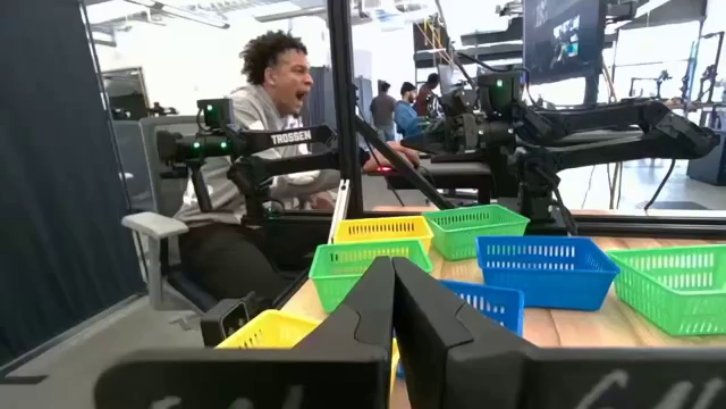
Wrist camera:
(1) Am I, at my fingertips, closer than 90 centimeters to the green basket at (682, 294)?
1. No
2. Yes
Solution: 2
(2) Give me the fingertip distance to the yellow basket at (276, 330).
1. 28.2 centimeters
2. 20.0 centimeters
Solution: 1
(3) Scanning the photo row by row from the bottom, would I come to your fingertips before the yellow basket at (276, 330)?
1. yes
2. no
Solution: 2
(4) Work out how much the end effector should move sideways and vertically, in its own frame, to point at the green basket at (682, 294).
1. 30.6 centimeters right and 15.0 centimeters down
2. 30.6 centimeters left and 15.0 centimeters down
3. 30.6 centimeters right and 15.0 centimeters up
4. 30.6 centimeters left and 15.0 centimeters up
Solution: 1
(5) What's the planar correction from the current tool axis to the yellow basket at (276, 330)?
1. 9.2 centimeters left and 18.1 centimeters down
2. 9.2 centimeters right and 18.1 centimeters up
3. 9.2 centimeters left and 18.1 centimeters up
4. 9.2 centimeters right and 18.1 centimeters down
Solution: 1
